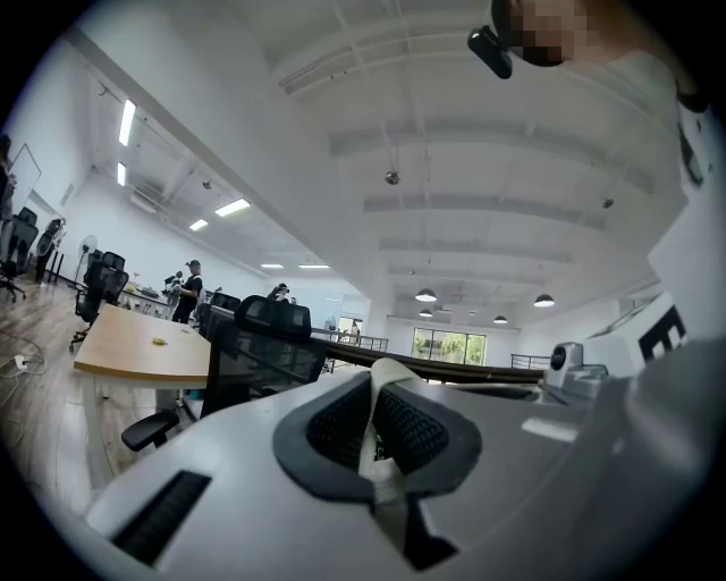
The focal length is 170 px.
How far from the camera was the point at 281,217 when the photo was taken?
1822 millimetres

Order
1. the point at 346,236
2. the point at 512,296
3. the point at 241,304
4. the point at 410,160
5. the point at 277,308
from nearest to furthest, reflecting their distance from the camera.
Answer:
the point at 241,304 < the point at 277,308 < the point at 410,160 < the point at 346,236 < the point at 512,296

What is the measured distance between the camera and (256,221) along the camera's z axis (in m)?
4.098

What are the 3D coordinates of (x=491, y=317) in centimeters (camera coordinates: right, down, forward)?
(490.2, 110.4, 575.2)

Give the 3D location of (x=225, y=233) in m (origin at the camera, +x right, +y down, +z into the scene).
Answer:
(-4.644, -1.846, 4.604)

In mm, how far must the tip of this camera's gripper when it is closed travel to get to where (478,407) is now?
67

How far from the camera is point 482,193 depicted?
261.1 centimetres

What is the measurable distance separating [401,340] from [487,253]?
4004mm

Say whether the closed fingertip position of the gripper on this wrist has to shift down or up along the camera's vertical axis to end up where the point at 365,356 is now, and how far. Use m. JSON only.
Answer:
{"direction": "down", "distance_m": 0.243}

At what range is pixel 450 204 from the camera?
298.3 cm

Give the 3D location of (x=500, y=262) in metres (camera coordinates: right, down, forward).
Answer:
(3.823, -0.741, 4.093)

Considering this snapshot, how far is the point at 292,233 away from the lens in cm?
216.3

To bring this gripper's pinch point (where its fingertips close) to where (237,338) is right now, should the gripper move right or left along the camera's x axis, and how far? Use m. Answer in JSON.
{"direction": "left", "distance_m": 0.576}

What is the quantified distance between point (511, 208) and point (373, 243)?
10.920 ft

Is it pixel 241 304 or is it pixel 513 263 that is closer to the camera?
pixel 241 304

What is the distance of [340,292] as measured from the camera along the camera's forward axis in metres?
5.613

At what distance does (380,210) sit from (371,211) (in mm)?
198

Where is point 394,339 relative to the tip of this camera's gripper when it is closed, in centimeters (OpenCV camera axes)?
(103.0, 179.9, 591.3)

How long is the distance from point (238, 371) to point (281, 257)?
5.762m

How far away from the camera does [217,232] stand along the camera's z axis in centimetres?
448.6

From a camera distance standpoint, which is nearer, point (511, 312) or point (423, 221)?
point (423, 221)

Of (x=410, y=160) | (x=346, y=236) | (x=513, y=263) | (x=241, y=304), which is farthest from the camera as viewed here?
(x=513, y=263)

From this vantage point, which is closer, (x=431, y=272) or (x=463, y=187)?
(x=463, y=187)

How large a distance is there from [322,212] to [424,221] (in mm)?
2327

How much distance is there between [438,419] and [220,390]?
2.963 feet

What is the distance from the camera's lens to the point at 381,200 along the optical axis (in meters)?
3.419

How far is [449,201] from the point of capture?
301.0cm
